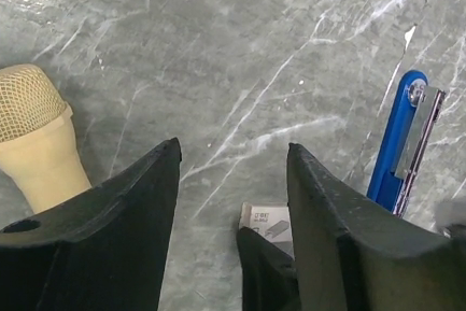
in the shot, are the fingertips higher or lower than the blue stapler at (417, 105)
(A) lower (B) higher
(A) lower
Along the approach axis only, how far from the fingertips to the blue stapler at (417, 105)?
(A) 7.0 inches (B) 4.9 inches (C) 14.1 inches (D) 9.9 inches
(A) 7.0 inches
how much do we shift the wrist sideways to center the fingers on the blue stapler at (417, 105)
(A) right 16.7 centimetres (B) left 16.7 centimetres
(A) right 16.7 centimetres
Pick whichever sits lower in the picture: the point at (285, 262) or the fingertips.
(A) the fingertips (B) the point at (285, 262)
(B) the point at (285, 262)
